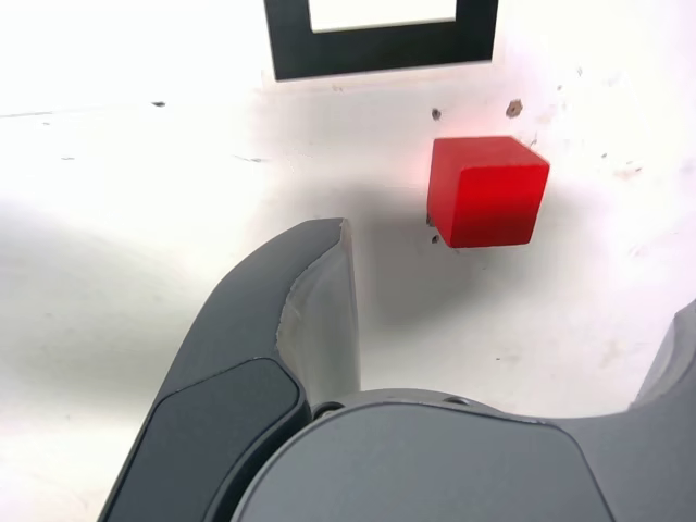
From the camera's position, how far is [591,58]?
0.633 feet

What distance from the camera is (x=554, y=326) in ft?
0.94

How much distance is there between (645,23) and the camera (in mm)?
187

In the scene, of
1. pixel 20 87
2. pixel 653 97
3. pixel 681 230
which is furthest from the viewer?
pixel 681 230

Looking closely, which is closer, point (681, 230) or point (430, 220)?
point (430, 220)

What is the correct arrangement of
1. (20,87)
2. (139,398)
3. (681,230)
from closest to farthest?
(20,87) → (681,230) → (139,398)

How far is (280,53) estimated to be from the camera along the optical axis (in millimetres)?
180

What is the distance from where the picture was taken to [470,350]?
293 millimetres

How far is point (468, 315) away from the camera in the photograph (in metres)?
0.27

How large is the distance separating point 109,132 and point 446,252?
182 millimetres

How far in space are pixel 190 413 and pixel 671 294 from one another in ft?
1.06

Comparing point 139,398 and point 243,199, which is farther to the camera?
point 139,398

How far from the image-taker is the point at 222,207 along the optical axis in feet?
0.71

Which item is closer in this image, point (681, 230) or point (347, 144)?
point (347, 144)

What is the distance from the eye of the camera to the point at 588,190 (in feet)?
0.76

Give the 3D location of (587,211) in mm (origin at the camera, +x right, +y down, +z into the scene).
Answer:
(138, -28, 239)

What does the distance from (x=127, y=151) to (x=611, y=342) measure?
0.33m

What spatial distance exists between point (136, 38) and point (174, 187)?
0.07 meters

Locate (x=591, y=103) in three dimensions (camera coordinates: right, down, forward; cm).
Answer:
(12.0, -7.7, 20.5)

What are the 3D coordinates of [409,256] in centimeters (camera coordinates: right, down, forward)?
(3.7, -0.3, 24.4)

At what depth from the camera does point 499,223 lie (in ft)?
0.63

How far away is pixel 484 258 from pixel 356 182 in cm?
9.2

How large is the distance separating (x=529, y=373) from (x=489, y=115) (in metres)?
0.20
